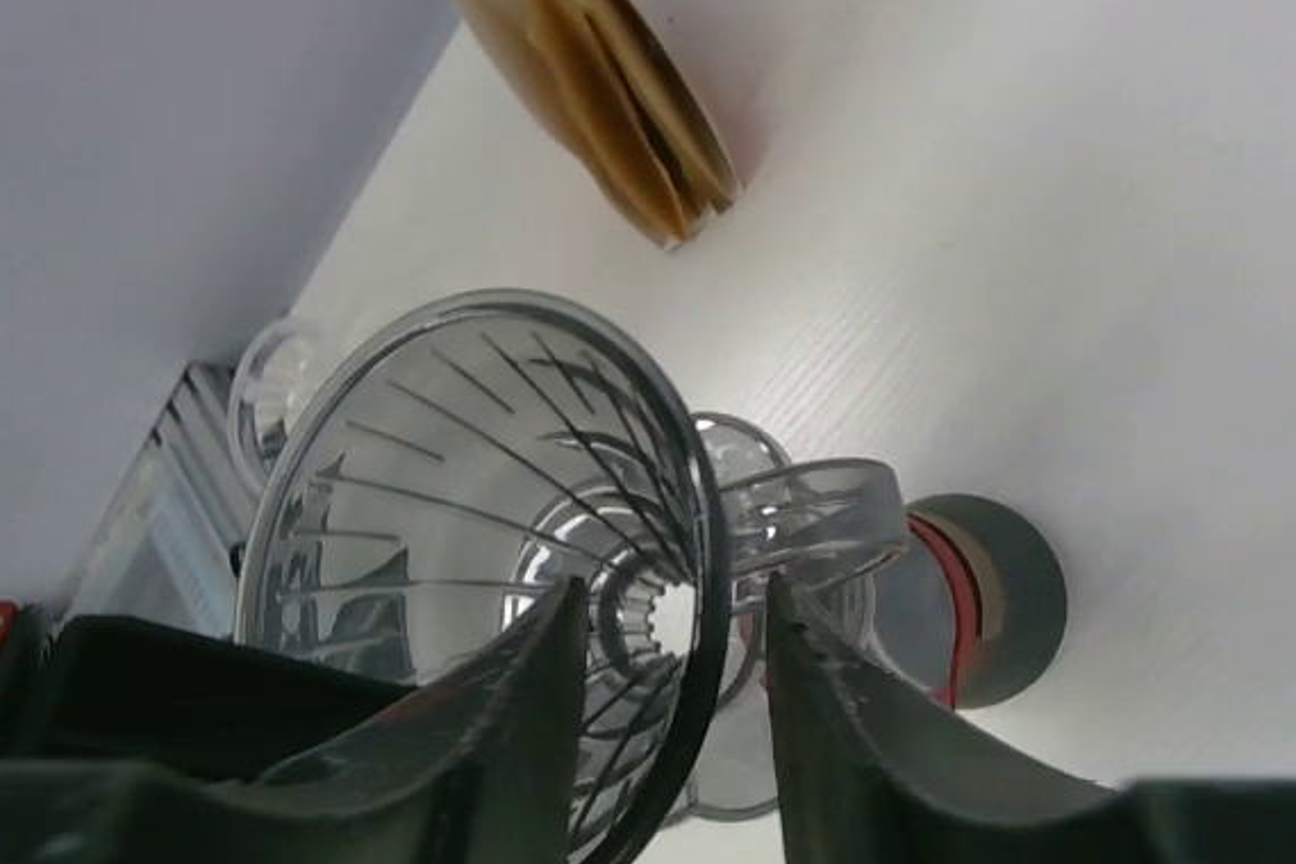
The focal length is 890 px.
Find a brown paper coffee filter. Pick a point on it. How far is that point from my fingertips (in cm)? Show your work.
Where the fingertips would meet: at (677, 597), depth ≈ 14.9 cm
Brown paper coffee filter: at (592, 92), depth ≈ 41.1 cm
Forward = object depth − fingertip depth = 41.1 − 14.9 = 26.2 cm
Right of the fingertips ≈ -4.6 cm
Down from the fingertips ≈ -19.8 cm
Distance = √(forward² + right² + down²) = √(26.2² + (-4.6)² + (-19.8)²) = 33.2 cm
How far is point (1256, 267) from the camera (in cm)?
33.5
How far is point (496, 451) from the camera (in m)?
0.20
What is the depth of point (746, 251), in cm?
45.2
